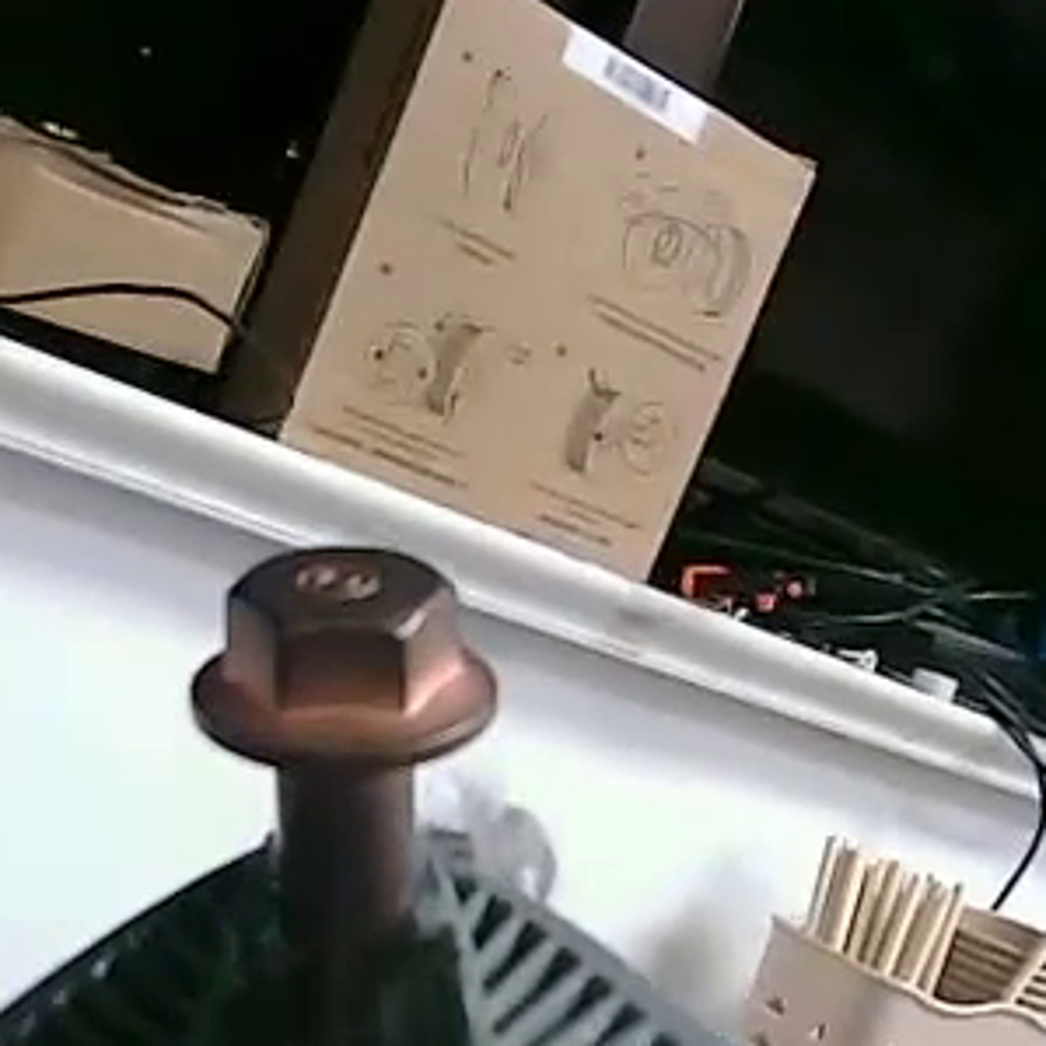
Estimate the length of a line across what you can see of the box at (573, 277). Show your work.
Actual size ≈ 18.2 cm
Edges: (309, 172), (744, 346)
Size in pixels = √((744 − 309)² + (346 − 172)²) = 469 px
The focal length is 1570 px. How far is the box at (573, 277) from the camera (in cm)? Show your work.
Depth = focal length × actual size / size in pixels = 1570 × 18.2 / 469 = 60.9 cm
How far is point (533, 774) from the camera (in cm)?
60.7
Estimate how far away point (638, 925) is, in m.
0.653
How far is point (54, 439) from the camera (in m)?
0.455
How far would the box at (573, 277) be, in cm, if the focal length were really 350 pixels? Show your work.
Depth = focal length × actual size / size in pixels = 350 × 18.2 / 469 = 13.6 cm
